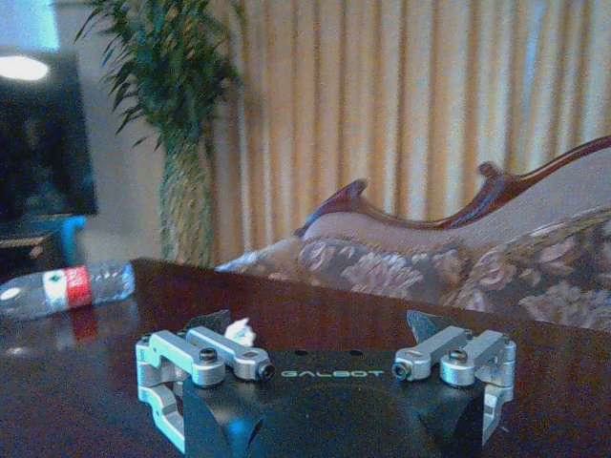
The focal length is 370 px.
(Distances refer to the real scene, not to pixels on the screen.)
The Euclidean distance from point x=263, y=96 to point x=270, y=127 measures 0.21 m.
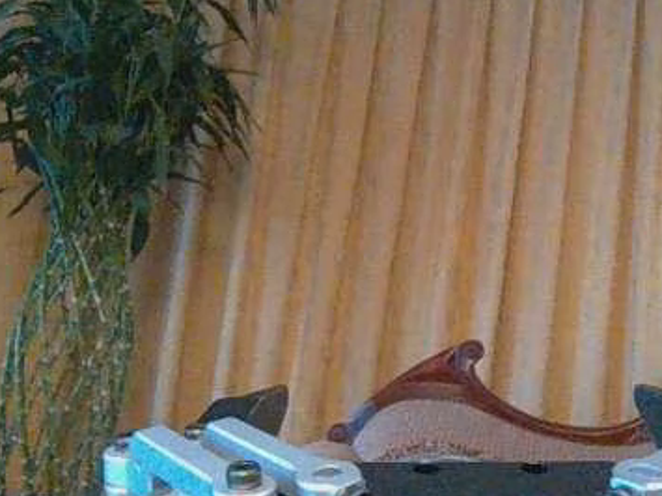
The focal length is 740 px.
The Euclidean distance from point x=207, y=344 to point x=187, y=366 measures 0.10 m.
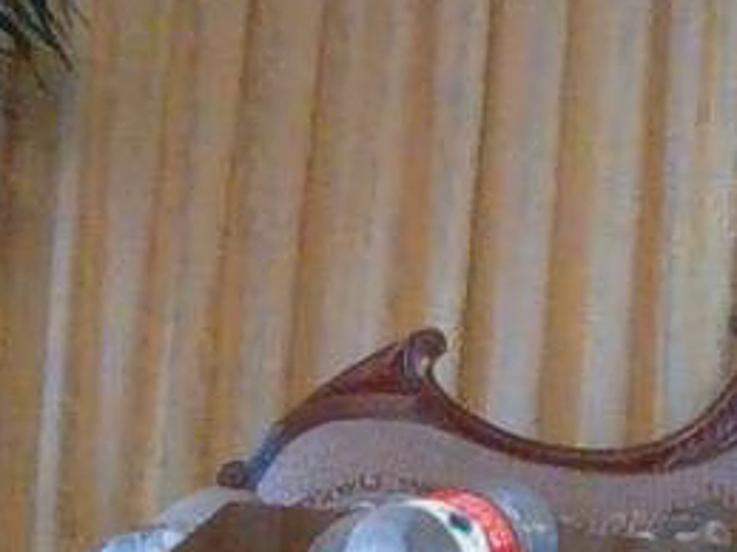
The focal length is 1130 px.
The Euclidean distance from point x=217, y=12 to point x=411, y=209 measures 0.61 m.
